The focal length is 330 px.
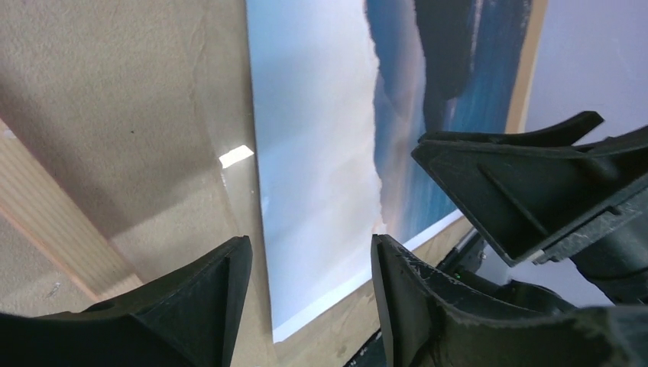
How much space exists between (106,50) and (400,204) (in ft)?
0.817

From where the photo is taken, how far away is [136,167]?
14.7cm

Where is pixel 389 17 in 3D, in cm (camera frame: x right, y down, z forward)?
(4.2, -11.7, 22.6)

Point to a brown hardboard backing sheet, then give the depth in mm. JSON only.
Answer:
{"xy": [529, 61], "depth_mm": 441}

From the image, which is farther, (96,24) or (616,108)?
(616,108)

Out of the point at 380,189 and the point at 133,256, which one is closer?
the point at 133,256

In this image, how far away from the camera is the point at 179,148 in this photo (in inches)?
6.21

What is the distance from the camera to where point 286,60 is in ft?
0.594

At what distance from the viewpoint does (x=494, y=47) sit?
35.5 centimetres

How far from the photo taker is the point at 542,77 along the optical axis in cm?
51.3

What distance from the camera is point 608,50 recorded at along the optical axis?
0.445 meters

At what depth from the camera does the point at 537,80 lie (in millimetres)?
518

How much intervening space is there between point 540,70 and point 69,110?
59.8 centimetres

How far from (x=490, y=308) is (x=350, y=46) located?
183 mm

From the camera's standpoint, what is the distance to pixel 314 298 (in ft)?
0.851

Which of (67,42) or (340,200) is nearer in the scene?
(67,42)

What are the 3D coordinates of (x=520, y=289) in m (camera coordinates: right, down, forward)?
(0.226, 0.121, 0.385)

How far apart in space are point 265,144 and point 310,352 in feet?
0.641
